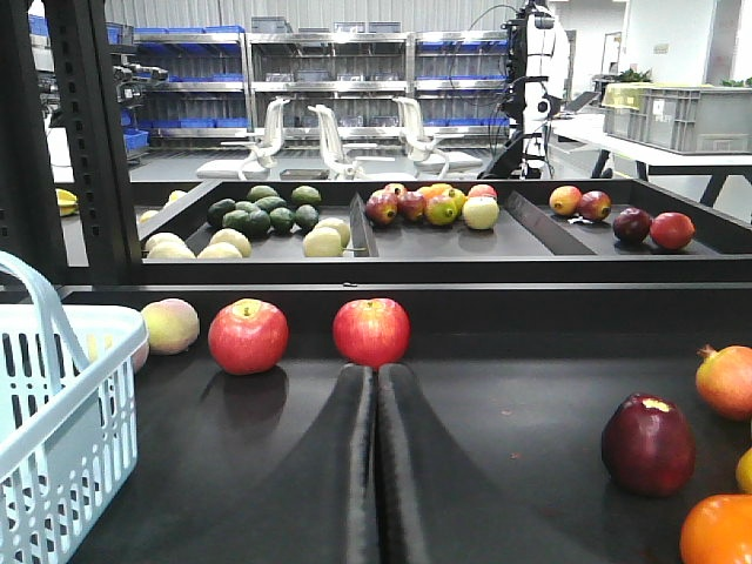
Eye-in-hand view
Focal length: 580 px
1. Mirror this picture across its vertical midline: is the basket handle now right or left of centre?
Right
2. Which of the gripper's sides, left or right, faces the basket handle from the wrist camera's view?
Left
